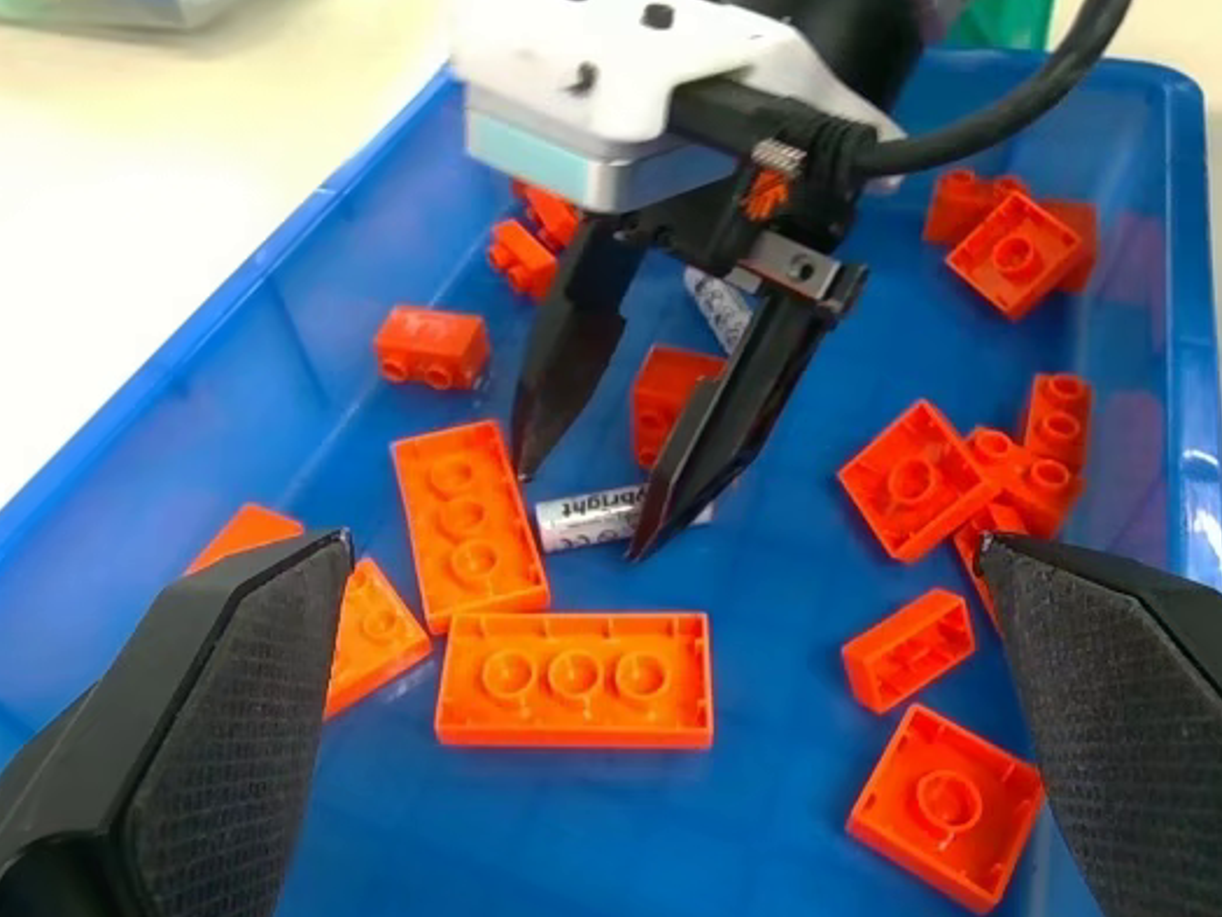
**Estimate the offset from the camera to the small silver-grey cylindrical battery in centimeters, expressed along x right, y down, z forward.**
(0.1, 0.7, 23.5)

